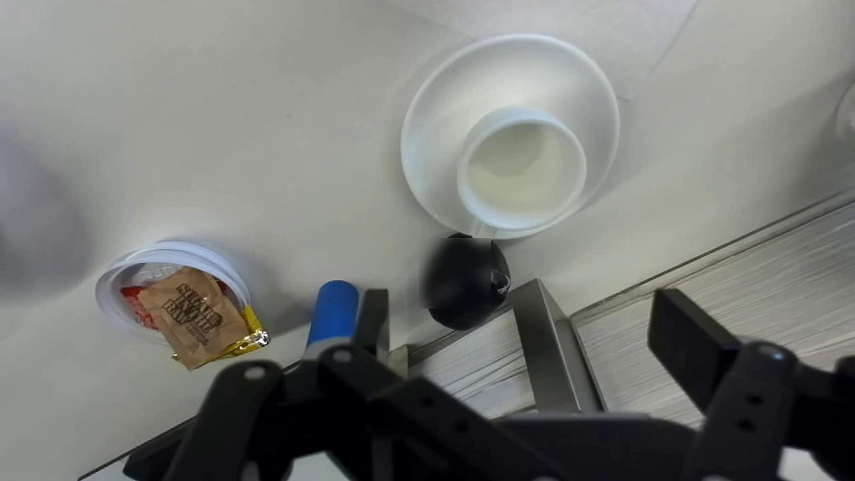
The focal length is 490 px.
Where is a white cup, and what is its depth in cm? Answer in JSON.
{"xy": [521, 168], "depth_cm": 28.2}
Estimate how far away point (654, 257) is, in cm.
34.6
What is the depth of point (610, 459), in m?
0.086
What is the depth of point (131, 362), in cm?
38.9
